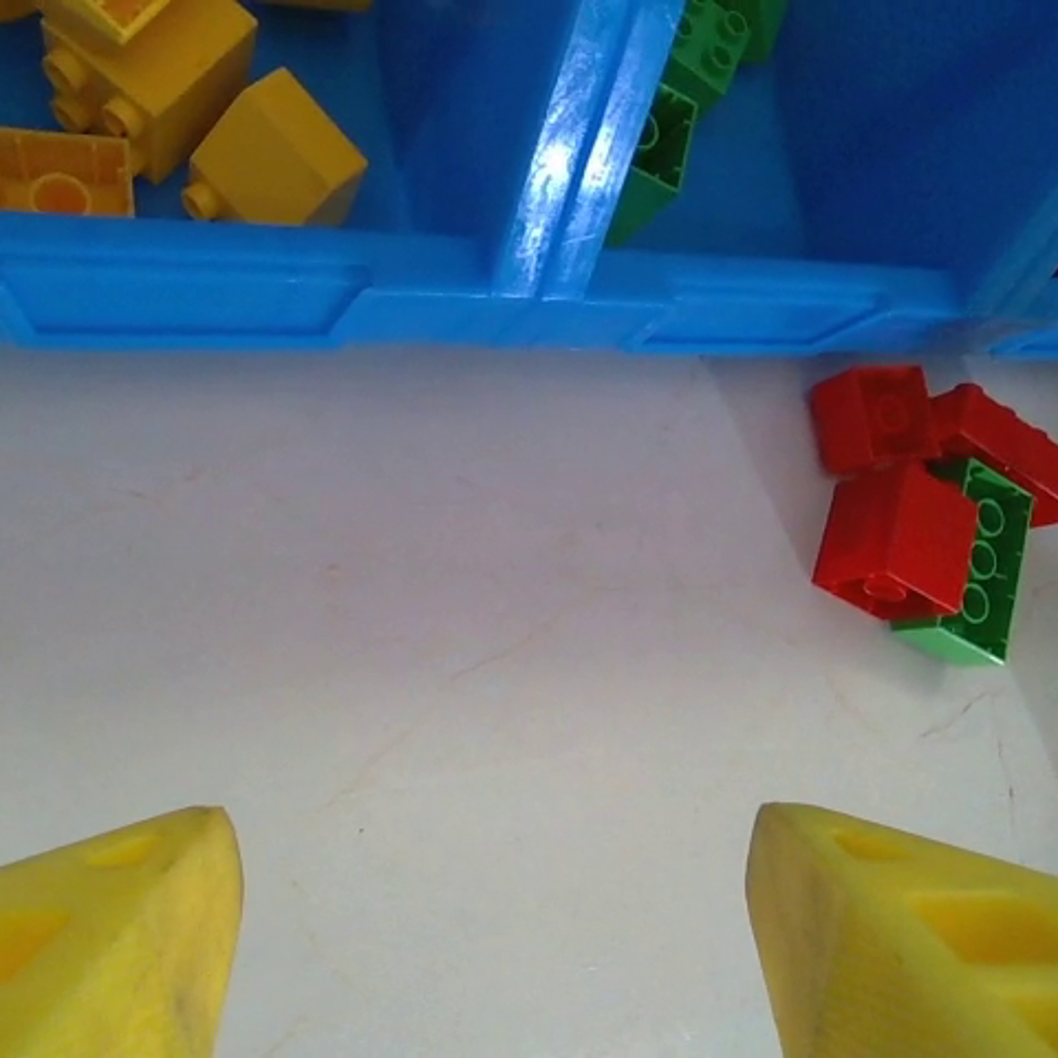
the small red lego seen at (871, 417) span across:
4 centimetres
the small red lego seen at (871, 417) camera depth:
28 centimetres
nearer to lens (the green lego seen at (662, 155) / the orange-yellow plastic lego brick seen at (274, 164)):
the orange-yellow plastic lego brick
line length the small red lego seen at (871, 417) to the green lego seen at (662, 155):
11 centimetres
